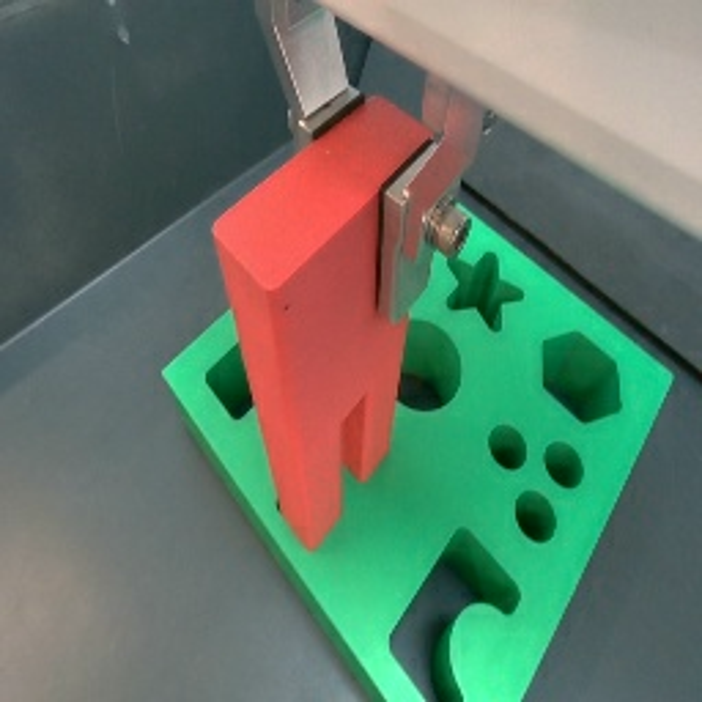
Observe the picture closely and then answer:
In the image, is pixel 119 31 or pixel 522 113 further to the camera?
pixel 119 31

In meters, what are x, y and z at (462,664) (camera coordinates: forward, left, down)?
(0.196, -0.055, 0.109)

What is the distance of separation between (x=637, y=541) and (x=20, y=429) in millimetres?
417

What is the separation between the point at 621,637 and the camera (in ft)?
0.806

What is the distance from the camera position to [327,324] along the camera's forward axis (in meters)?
0.125

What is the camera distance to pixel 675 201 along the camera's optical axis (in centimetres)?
6.2

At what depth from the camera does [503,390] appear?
261 millimetres

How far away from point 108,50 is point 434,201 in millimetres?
303

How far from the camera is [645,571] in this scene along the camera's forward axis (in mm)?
262

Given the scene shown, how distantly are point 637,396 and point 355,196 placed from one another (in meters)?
0.240

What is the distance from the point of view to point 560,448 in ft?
0.819

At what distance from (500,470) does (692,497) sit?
154 millimetres

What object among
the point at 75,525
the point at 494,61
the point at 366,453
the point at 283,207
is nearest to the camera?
the point at 494,61

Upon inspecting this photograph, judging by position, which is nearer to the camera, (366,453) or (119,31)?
(366,453)

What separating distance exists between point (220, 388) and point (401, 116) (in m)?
0.197

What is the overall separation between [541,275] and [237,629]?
0.264 meters

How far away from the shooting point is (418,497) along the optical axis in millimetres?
231

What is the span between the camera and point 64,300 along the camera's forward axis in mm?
347

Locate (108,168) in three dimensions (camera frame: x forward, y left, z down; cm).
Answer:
(33.5, 18.5, -10.8)

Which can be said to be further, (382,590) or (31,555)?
(31,555)

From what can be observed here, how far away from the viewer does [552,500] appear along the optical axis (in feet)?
0.759

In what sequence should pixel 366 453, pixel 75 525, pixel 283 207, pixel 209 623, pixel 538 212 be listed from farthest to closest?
pixel 538 212 > pixel 75 525 > pixel 209 623 > pixel 366 453 > pixel 283 207

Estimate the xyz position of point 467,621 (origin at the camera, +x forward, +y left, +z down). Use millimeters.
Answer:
(204, -60, 98)
